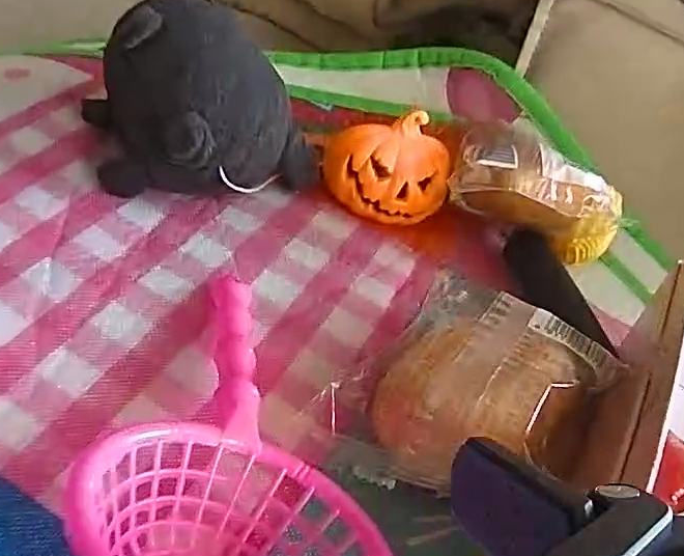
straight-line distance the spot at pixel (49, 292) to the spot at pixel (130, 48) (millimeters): 99
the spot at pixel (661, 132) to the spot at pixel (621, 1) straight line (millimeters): 74
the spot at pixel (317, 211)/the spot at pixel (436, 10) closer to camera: spot at pixel (317, 211)
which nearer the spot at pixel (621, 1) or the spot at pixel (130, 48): spot at pixel (130, 48)
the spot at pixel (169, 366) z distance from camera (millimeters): 247
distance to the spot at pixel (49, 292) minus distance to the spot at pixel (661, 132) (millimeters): -150
